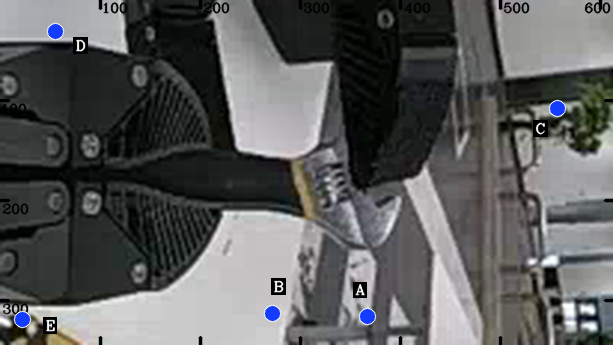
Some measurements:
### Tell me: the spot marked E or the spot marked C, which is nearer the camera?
the spot marked E

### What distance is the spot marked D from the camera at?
0.44 meters

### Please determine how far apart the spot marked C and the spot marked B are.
9.53 meters

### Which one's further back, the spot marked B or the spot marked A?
the spot marked A

